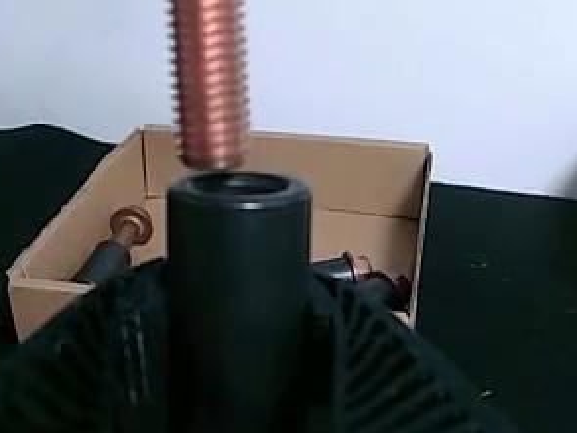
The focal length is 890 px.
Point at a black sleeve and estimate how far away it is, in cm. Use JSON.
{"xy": [239, 315], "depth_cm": 11.2}
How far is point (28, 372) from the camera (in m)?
0.10
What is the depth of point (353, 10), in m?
0.47
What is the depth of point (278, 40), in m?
0.49
